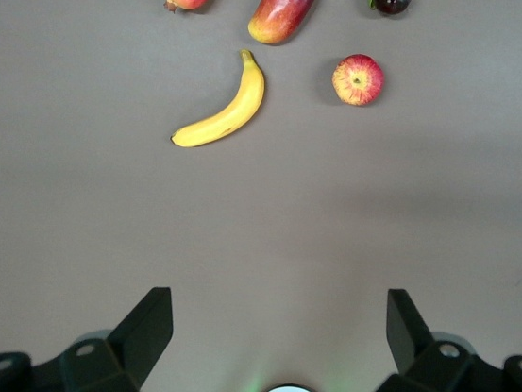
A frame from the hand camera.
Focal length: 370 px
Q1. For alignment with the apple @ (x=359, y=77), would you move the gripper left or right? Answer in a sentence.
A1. From the hand's current position, the apple @ (x=359, y=77) is to the right.

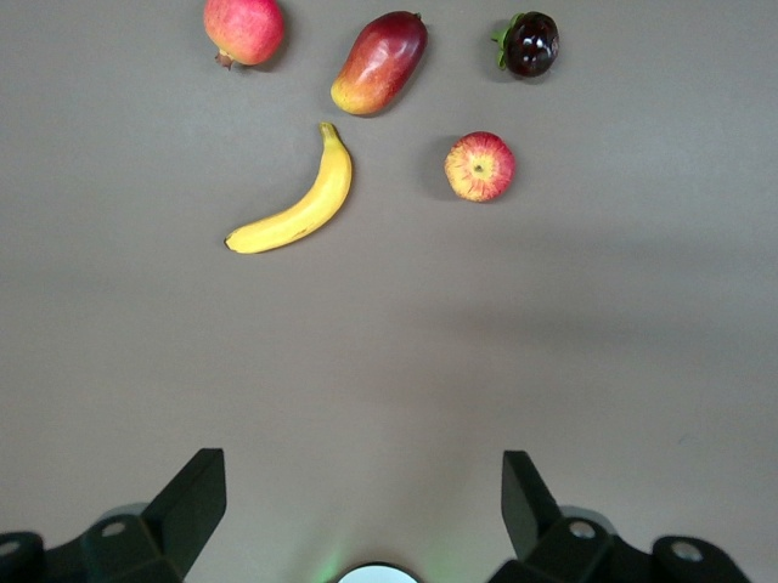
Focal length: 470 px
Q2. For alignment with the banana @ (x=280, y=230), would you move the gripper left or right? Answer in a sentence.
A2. From the hand's current position, the banana @ (x=280, y=230) is to the left.

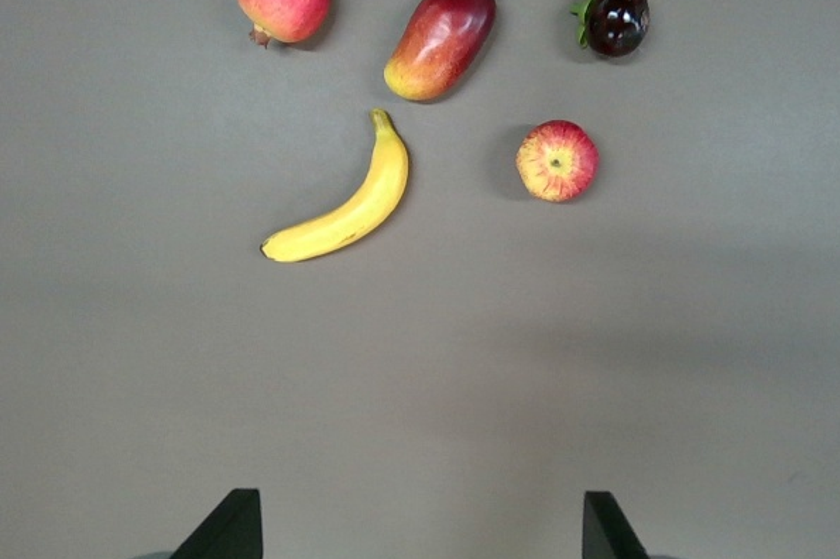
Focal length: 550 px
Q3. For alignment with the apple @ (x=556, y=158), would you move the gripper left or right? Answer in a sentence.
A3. From the hand's current position, the apple @ (x=556, y=158) is to the right.

